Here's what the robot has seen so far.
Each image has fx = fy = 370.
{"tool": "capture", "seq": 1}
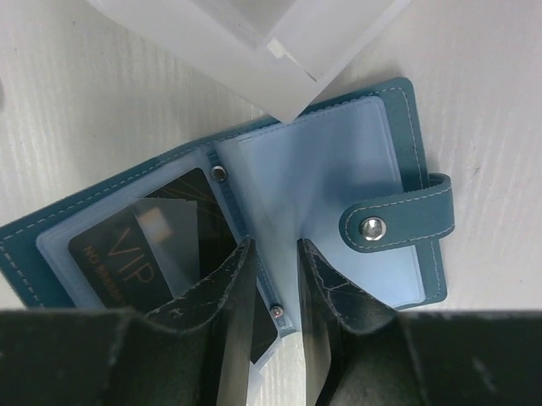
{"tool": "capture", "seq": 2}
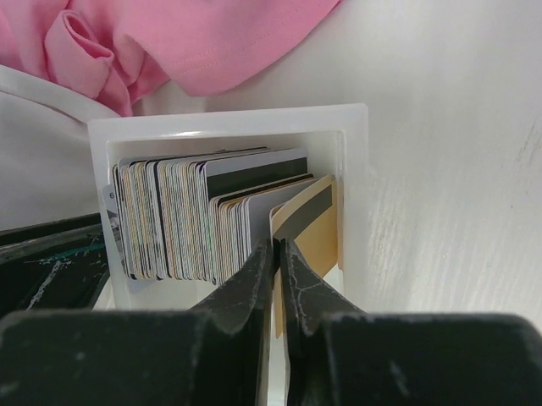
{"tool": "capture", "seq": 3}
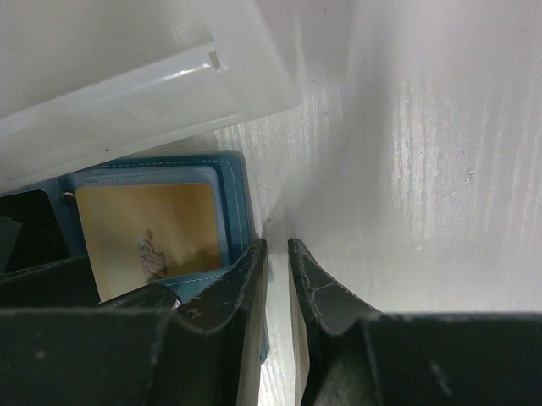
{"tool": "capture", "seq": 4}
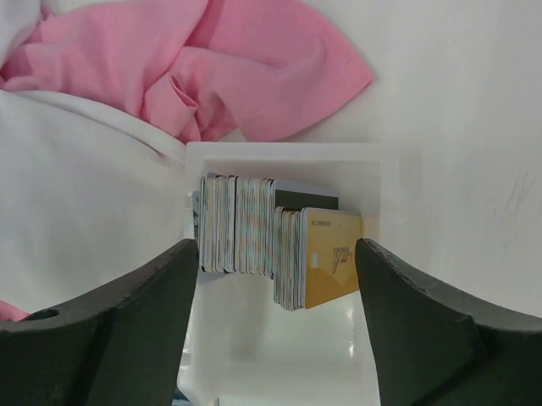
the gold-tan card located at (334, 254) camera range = 226 mm
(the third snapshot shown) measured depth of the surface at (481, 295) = 146 mm
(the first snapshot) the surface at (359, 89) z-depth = 135 mm
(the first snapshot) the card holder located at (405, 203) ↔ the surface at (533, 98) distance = 62 mm
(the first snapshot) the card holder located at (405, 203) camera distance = 130 mm
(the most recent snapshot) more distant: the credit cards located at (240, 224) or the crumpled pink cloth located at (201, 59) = the crumpled pink cloth
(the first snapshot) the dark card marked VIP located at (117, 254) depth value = 112 mm
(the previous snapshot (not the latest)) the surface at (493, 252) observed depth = 138 mm
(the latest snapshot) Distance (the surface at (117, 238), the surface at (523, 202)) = 288 mm
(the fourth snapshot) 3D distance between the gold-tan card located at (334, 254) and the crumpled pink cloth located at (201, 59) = 160 mm
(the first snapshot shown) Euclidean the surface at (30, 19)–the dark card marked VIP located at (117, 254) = 94 mm
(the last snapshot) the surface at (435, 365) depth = 72 mm
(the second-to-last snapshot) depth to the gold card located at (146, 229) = 148 mm
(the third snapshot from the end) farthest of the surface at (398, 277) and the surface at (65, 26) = the surface at (398, 277)
